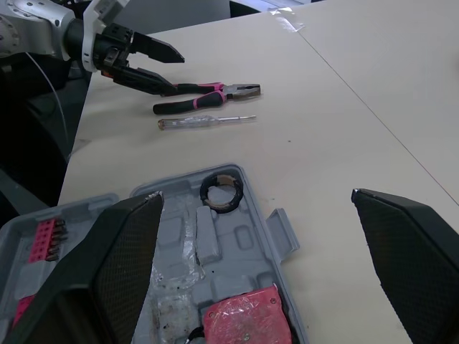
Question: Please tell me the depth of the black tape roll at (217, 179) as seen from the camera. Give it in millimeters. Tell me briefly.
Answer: The camera sees the black tape roll at (217, 179) at a depth of 307 mm.

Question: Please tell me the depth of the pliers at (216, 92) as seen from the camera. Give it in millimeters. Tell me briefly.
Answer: The camera sees the pliers at (216, 92) at a depth of 419 mm.

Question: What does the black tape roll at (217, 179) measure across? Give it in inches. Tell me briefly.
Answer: The real width of the black tape roll at (217, 179) is roughly 1.7 in.

